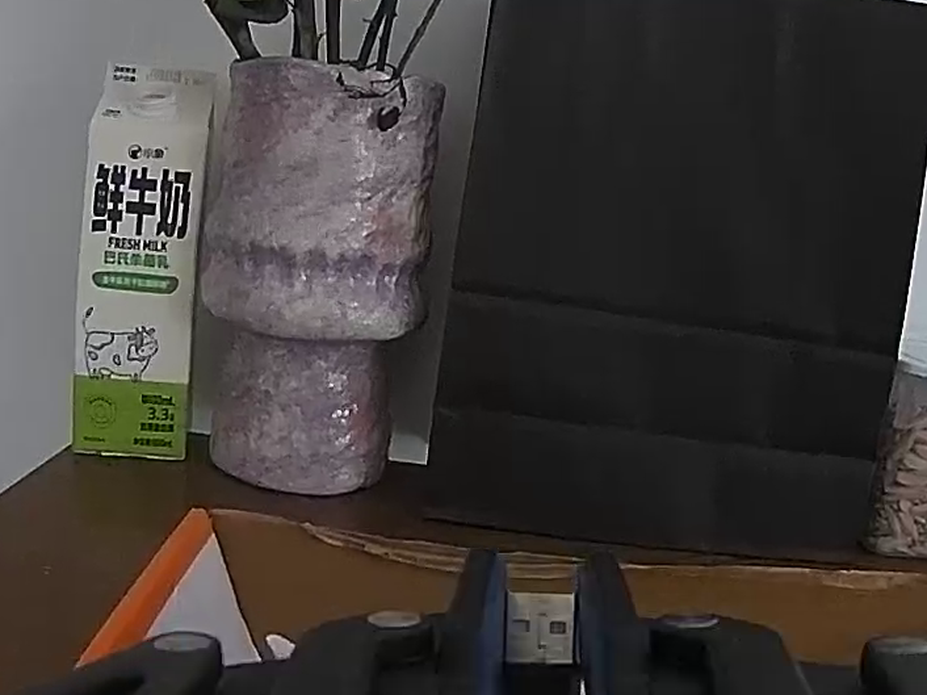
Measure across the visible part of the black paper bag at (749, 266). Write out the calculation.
True span ≈ 24.5 cm
Opposite edges: (462, 224), (904, 290)
Span in the image = sqrt((904 - 462)^2 + (290 - 224)^2) = 447 px
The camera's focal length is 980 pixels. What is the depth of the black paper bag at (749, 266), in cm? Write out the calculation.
Depth = focal length * true span / span in the image = 980 * 24.5 / 447 = 53.7 cm
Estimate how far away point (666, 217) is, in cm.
52.4
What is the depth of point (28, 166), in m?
0.613
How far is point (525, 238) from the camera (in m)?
0.522
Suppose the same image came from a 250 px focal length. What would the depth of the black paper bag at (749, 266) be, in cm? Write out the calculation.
Depth = focal length * true span / span in the image = 250 * 24.5 / 447 = 13.7 cm
